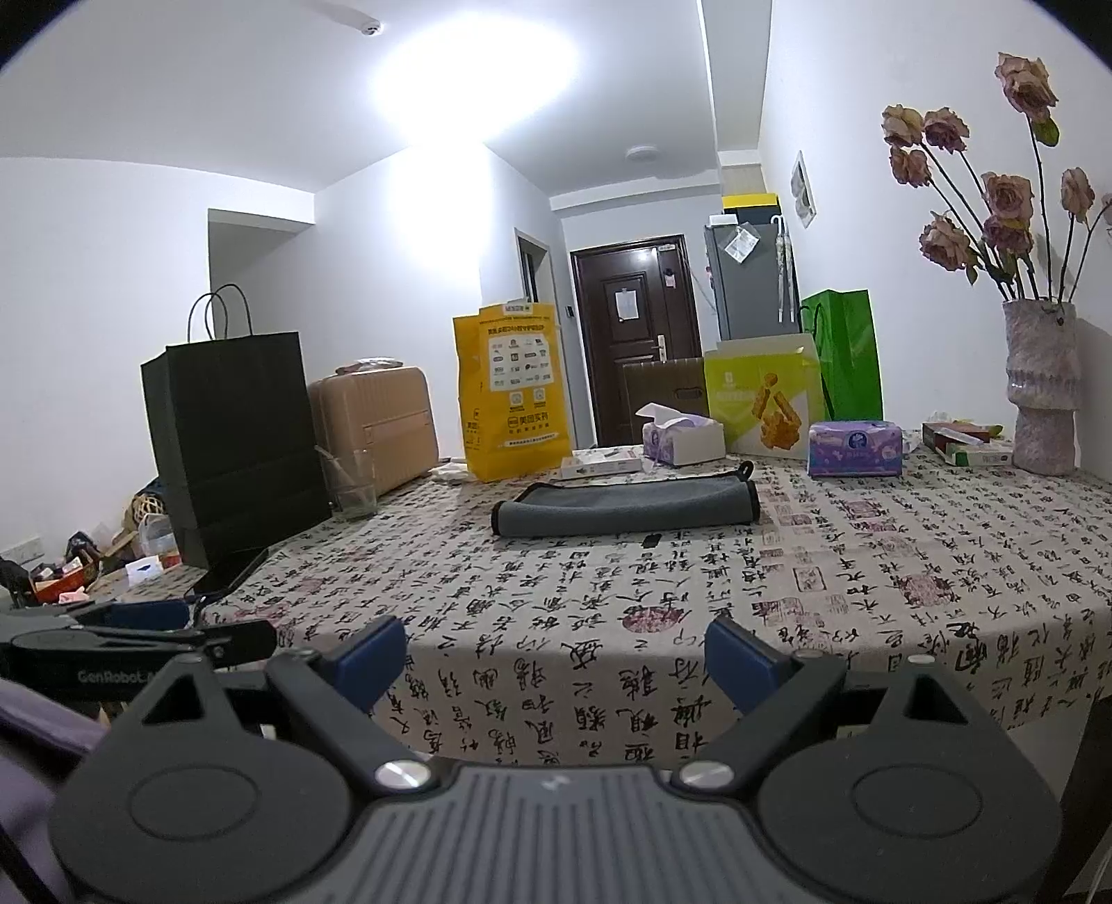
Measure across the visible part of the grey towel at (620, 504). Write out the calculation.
True size ≈ 29.1 cm
Endpoints: (491, 518), (756, 491)
Size in pixels = √((756 - 491)² + (518 - 491)²) = 266 px
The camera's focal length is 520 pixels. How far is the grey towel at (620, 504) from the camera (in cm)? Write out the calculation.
Distance from the camera = focal length · true size / size in pixels = 520 · 29.1 / 266 = 56.9 cm
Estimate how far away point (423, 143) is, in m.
2.94
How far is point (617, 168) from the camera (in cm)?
394.4
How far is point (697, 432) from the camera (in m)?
0.82
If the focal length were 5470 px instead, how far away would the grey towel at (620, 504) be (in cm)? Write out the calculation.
Distance from the camera = focal length · true size / size in pixels = 5470 · 29.1 / 266 = 598.4 cm
